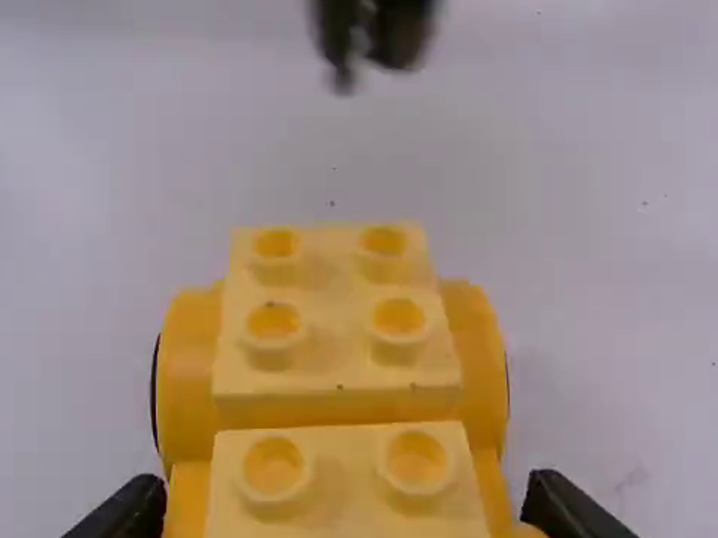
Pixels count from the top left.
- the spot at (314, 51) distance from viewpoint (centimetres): 24.9
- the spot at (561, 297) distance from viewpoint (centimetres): 15.2
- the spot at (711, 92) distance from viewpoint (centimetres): 24.2
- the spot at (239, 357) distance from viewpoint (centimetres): 7.6
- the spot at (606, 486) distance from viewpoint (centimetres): 11.5
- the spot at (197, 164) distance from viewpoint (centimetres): 18.7
